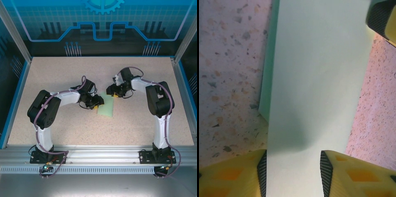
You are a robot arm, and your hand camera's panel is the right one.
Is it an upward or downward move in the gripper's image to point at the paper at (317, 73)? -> Up.
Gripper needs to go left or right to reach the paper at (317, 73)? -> Right.
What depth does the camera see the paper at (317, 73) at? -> Around 10.3 cm.
